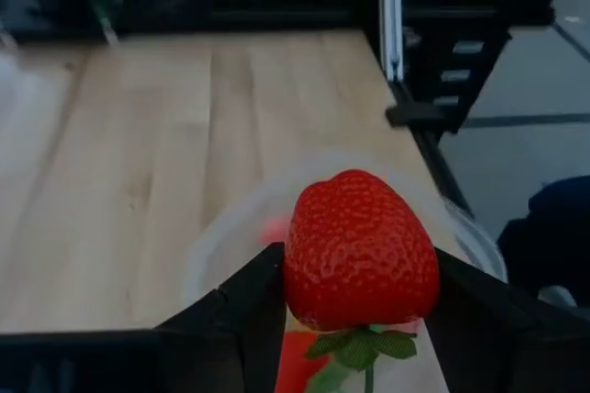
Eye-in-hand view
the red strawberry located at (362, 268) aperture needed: 0.035 meters
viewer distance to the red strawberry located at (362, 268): 0.078 meters
